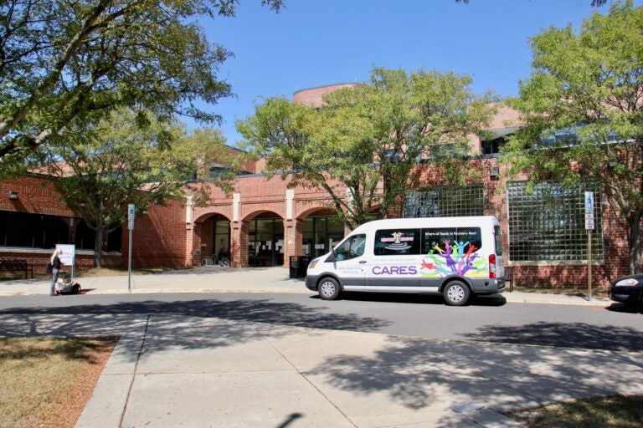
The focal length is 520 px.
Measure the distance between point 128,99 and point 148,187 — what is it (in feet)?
80.6

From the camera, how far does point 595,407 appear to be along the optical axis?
4.95 m

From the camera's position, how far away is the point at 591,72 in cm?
1404

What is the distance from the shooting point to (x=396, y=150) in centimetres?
1877

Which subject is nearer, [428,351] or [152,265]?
[428,351]

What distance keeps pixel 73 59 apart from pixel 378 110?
1031cm

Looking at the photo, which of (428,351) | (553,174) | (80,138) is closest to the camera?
(428,351)

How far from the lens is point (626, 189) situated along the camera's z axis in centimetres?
1571

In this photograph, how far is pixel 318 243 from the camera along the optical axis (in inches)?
1261

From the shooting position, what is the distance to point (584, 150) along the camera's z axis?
14.7 meters

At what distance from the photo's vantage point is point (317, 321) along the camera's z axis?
1091 cm

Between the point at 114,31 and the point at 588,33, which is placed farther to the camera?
the point at 588,33

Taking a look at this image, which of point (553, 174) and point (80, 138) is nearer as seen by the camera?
point (80, 138)

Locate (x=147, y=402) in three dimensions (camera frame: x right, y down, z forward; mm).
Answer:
(-1714, 1862, 5121)

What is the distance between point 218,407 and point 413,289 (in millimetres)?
9780

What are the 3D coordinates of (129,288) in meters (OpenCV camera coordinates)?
(-6.72, 2.62, 18.16)

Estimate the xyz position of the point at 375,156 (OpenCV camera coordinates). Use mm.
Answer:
(2111, -2242, 20297)

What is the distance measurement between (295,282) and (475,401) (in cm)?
1637

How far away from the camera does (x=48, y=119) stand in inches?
326

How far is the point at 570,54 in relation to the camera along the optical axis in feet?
46.4

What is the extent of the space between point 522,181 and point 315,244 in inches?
594

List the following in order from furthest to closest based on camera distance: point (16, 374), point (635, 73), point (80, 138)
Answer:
1. point (635, 73)
2. point (80, 138)
3. point (16, 374)

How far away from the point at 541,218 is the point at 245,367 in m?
16.0
